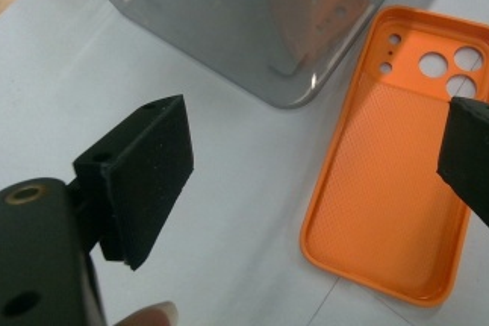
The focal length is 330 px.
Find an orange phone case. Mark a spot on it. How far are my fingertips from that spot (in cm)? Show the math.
Where the fingertips would meet: pixel (308, 129), depth ≈ 10.8 cm
Orange phone case: pixel (386, 223), depth ≈ 16.8 cm
Forward = object depth - fingertip depth = 16.8 - 10.8 = 6.0 cm
Right of the fingertips ≈ 4.3 cm
Down from the fingertips ≈ 4.5 cm
Straight-line distance = sqrt(forward^2 + right^2 + down^2) = sqrt(6.0^2 + 4.3^2 + 4.5^2) = 8.6 cm
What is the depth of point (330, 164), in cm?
17.9
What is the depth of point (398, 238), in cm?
16.5
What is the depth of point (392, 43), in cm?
20.0
